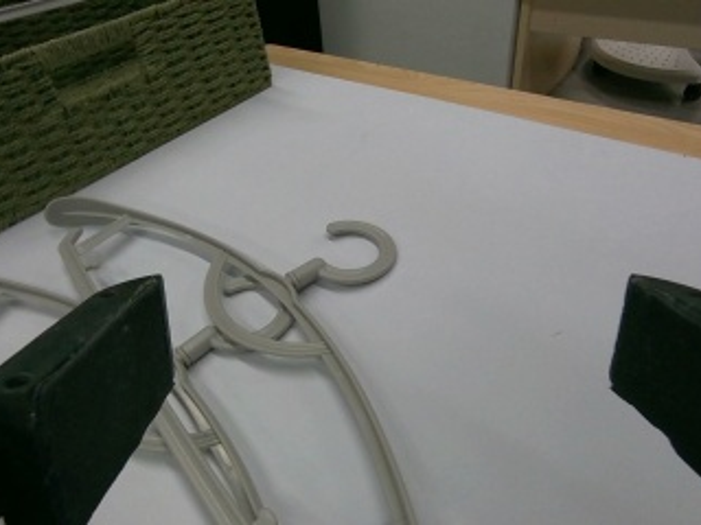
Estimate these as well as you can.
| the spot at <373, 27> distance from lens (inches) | 64.5 |
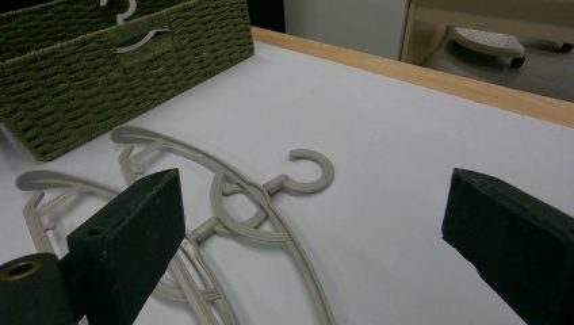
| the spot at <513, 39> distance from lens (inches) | 60.0 |
